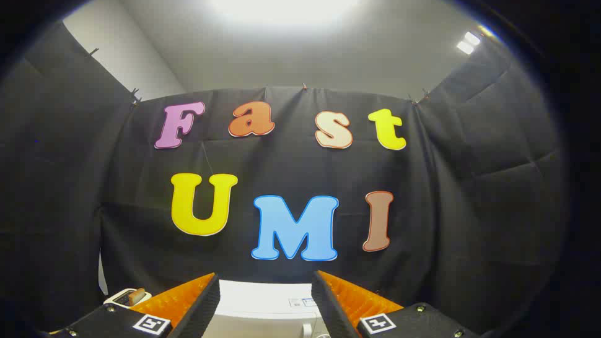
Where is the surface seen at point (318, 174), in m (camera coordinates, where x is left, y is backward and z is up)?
(-0.077, -0.850, -0.024)

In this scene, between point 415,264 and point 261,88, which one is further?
point 261,88

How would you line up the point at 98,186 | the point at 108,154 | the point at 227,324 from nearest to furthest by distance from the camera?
the point at 227,324, the point at 98,186, the point at 108,154

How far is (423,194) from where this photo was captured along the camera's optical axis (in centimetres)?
83.8

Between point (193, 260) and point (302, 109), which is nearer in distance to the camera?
point (193, 260)

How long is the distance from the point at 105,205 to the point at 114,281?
1.567 ft

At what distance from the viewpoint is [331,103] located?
1.046m

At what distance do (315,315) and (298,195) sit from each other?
51.9 centimetres

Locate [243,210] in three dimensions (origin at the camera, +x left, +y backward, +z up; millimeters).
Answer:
(226, -765, -189)

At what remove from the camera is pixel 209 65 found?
2.035 m

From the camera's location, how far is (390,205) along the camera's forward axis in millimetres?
831

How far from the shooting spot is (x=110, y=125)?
2.430ft

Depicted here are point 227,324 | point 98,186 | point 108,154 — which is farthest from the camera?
point 108,154

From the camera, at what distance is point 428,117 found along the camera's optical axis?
3.161 ft

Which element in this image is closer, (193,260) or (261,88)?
(193,260)

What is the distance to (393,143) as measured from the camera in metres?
0.952

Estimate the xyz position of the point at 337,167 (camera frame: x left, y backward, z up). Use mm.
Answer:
(-163, -871, 10)

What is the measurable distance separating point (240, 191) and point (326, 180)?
35.9 cm

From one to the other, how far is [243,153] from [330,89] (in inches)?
26.60

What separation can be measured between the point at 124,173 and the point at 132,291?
667 mm

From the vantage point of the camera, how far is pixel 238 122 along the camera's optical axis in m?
0.941

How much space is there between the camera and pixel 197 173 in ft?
2.650

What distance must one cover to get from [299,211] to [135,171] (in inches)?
32.49
